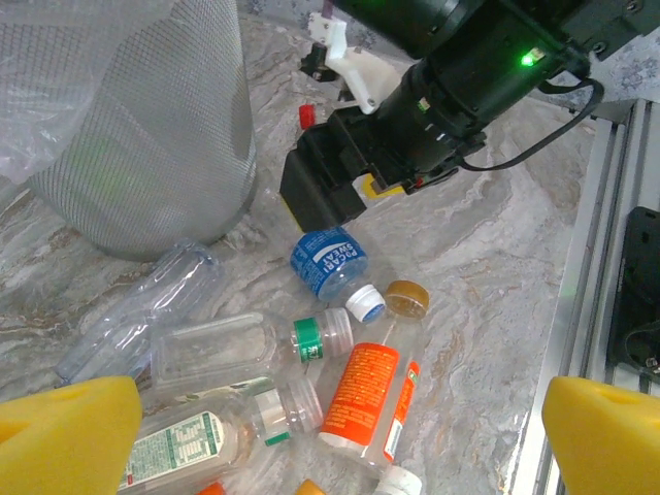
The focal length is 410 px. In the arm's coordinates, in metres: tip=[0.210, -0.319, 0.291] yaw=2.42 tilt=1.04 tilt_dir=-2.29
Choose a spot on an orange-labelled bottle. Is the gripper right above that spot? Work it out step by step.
Orange-labelled bottle: at (361, 402)
Where the gripper would land: (343, 485)
Offset right in the image ≈ 0.013 m
Offset up in the image ≈ 0.049 m
Image right, in the arm's axes = (cos(yaw), sin(yaw)) = (cos(2.42), sin(2.42)) = (-0.751, 0.661)
Image up, in the arm's axes = (-sin(yaw), cos(yaw)) = (-0.661, -0.751)
Move = offset right × image right + offset up × image up = 0.013 × (-0.751, 0.661) + 0.049 × (-0.661, -0.751) = (-0.042, -0.028) m
New position = tip + move = (0.210, -0.319) + (-0.042, -0.028) = (0.168, -0.347) m
Length of the move = √((-0.042)² + (-0.028)²) = 0.050 m
Lined up (within 0.02 m)? 0.050 ≥ 0.02, so no
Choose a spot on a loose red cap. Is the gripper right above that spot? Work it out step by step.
Loose red cap: at (306, 114)
Where the gripper would land: (343, 485)
Offset right in the image ≈ -0.041 m
Offset up in the image ≈ 0.382 m
Image right, in the arm's axes = (cos(yaw), sin(yaw)) = (cos(2.42), sin(2.42)) = (-0.751, 0.661)
Image up, in the arm's axes = (-sin(yaw), cos(yaw)) = (-0.661, -0.751)
Move = offset right × image right + offset up × image up = -0.041 × (-0.751, 0.661) + 0.382 × (-0.661, -0.751) = (-0.222, -0.314) m
New position = tip + move = (0.210, -0.319) + (-0.222, -0.314) = (-0.012, -0.633) m
Length of the move = √((-0.222)² + (-0.314)²) = 0.385 m
Lined up (within 0.02 m)? 0.385 ≥ 0.02, so no
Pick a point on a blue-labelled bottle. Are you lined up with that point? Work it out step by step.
Blue-labelled bottle: at (330, 263)
Where the gripper would land: (343, 485)
Offset right in the image ≈ -0.011 m
Offset up in the image ≈ 0.165 m
Image right, in the arm's axes = (cos(yaw), sin(yaw)) = (cos(2.42), sin(2.42)) = (-0.751, 0.661)
Image up, in the arm's axes = (-sin(yaw), cos(yaw)) = (-0.661, -0.751)
Move = offset right × image right + offset up × image up = -0.011 × (-0.751, 0.661) + 0.165 × (-0.661, -0.751) = (-0.101, -0.131) m
New position = tip + move = (0.210, -0.319) + (-0.101, -0.131) = (0.109, -0.450) m
Length of the move = √((-0.101)² + (-0.131)²) = 0.165 m
Lined up (within 0.02 m)? 0.165 ≥ 0.02, so no
